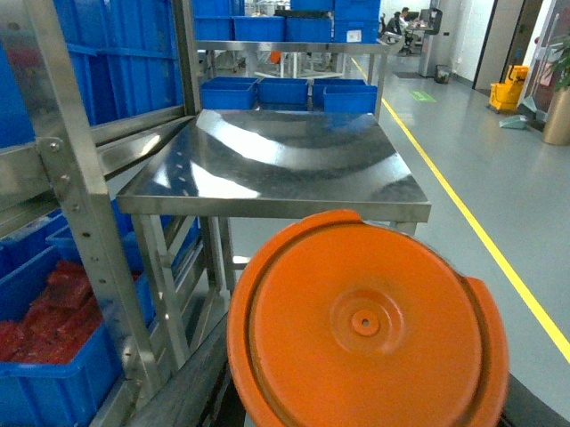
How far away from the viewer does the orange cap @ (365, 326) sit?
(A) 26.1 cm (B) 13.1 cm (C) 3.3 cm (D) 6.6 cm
D
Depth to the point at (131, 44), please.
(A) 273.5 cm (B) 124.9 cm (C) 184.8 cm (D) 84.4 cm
D
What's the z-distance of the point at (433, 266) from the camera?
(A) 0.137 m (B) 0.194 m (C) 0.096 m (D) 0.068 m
D
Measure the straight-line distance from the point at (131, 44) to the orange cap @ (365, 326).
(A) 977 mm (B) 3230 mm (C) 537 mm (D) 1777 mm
A
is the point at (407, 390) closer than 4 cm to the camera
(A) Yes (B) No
B
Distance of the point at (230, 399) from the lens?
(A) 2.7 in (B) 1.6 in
A
